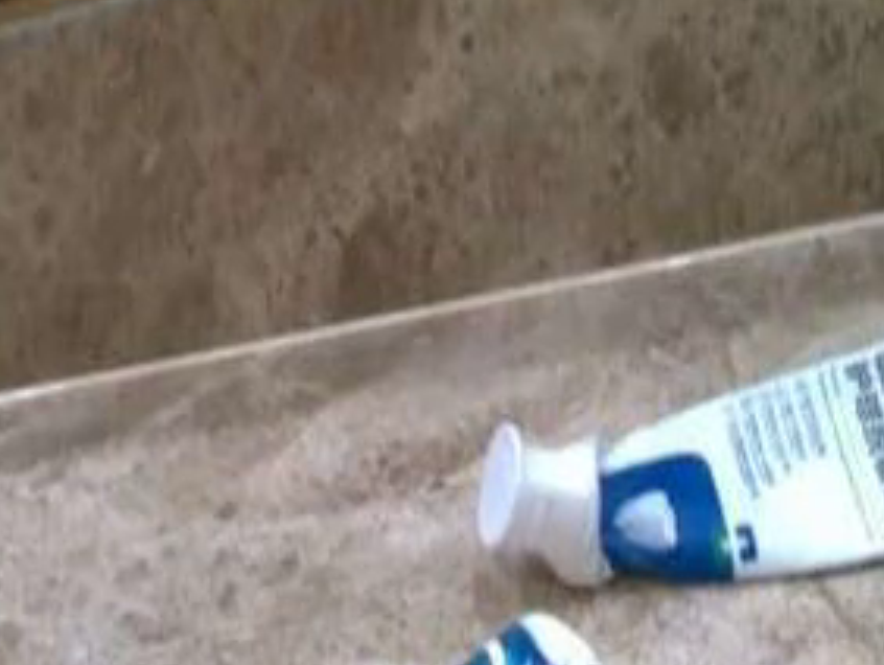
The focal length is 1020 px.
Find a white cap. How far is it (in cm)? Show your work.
Position in the image: (540, 490)
Opposite edges: (482, 496), (597, 512)
Size in the image = √((597 − 482)² + (512 − 496)²) = 116 px
True size ≈ 3.3 cm
Distance from the camera = focal length × true size ÷ size in the image = 1020 × 3.3 ÷ 116 = 29.0 cm
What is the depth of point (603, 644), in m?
0.286
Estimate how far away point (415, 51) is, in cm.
40.1
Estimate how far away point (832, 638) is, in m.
0.269
